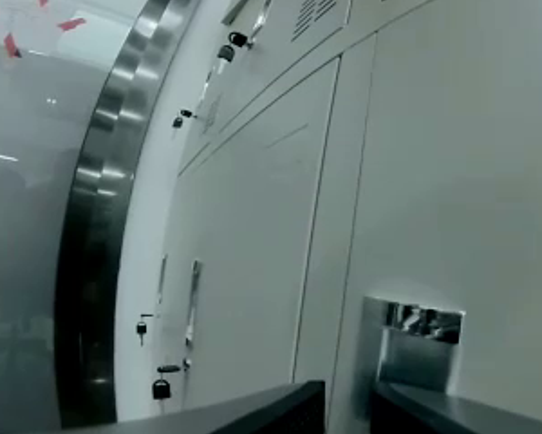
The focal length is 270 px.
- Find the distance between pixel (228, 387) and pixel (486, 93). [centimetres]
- Roughly 26.2 centimetres.
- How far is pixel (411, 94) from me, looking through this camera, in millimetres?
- Roughly 111 millimetres.
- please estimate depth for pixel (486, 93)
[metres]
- Roughly 0.077 metres.
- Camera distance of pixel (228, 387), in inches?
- Roughly 8.3 inches.
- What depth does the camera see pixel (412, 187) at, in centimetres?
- Roughly 9.9 centimetres.
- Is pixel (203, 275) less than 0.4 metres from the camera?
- Yes.
